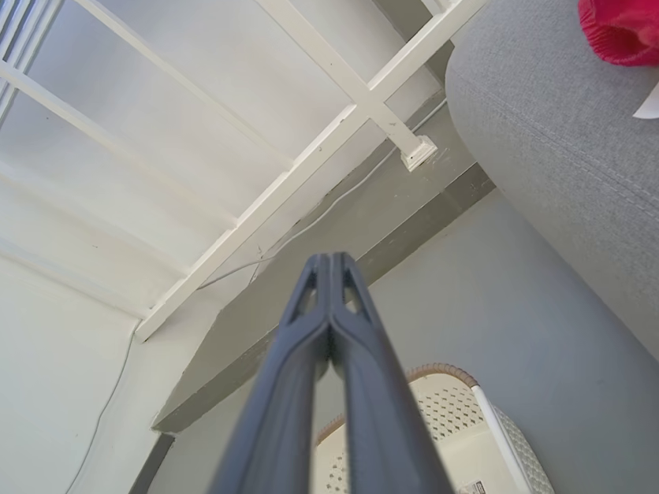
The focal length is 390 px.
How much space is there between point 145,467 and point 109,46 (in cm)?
107.8

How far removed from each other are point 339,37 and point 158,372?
986 millimetres

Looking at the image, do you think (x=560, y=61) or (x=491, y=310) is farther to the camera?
(x=491, y=310)

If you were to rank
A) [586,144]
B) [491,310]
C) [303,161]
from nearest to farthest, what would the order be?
[586,144] → [491,310] → [303,161]

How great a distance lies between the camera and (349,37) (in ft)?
2.870

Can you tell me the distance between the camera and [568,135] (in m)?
0.251

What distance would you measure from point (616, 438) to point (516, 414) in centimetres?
10.8

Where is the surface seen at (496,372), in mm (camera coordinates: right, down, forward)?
(229, 172, 541)

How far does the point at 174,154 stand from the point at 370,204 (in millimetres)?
536

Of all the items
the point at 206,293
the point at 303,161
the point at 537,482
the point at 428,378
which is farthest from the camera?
the point at 206,293

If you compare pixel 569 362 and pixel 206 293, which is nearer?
pixel 569 362

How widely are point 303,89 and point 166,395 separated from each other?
2.968ft

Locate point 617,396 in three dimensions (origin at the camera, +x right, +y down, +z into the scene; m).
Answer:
(0.316, 0.165, 0.429)

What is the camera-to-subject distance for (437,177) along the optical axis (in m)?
0.727

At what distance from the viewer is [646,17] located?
16.4 cm

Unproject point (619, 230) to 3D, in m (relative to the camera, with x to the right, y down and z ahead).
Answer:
(0.165, -0.009, 0.220)

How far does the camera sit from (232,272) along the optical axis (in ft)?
3.691

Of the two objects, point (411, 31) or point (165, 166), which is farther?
point (165, 166)

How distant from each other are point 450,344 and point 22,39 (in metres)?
0.891

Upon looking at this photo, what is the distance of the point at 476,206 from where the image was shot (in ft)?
2.356

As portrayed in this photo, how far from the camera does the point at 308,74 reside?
0.912m

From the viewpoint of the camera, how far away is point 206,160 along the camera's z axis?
1.013 metres

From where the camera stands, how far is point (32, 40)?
63.0 centimetres
